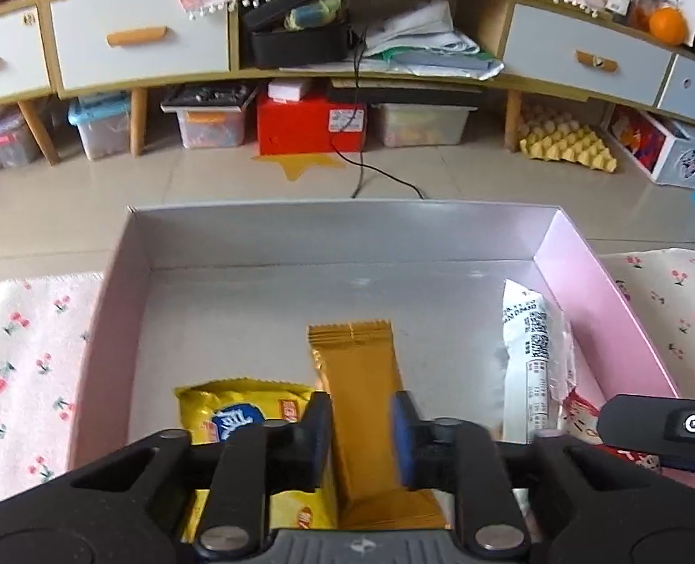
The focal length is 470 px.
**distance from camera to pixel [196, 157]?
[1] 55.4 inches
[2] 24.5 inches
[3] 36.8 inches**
3

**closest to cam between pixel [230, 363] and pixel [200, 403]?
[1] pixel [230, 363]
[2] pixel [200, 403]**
2

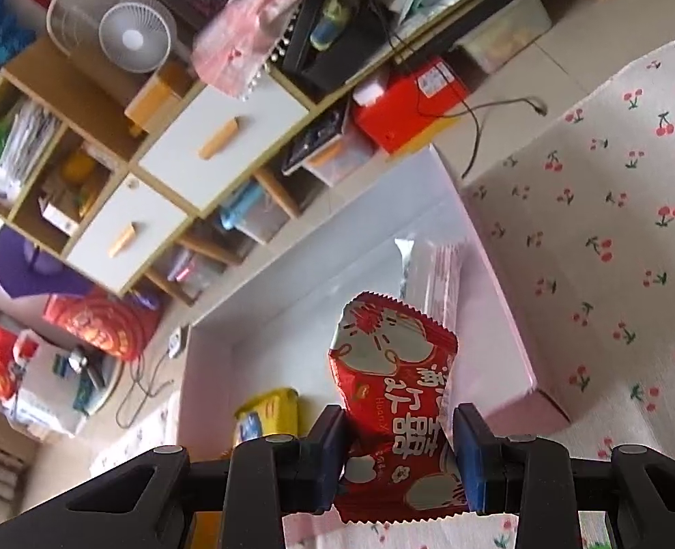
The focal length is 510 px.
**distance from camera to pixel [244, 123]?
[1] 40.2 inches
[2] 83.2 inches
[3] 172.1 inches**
1

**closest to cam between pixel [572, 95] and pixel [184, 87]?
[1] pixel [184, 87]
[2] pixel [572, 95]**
2

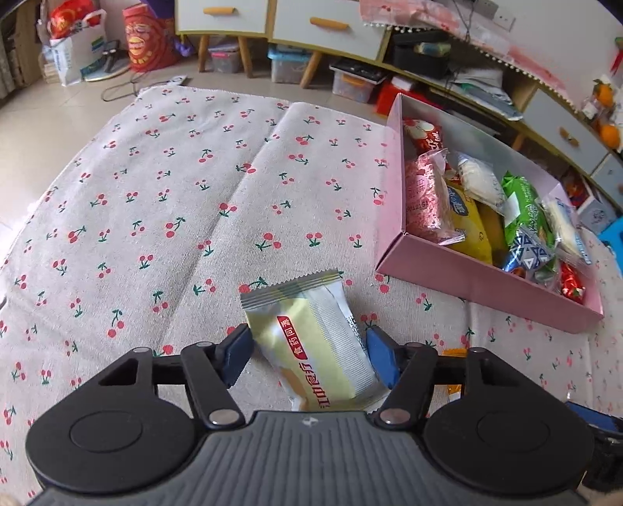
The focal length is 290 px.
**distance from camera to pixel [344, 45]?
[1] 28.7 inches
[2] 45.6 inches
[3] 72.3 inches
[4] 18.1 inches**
1

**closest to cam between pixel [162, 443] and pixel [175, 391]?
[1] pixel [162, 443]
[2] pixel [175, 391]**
1

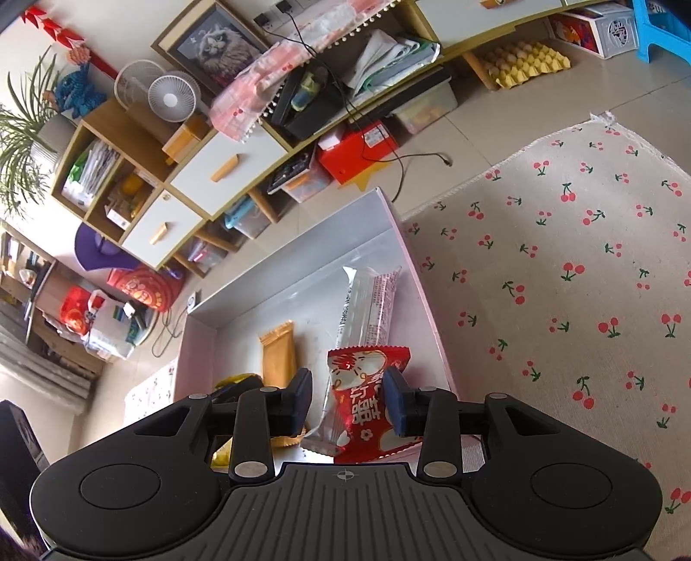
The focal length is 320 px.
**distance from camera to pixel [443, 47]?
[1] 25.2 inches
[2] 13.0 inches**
1

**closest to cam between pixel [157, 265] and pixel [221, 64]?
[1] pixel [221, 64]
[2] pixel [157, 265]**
1

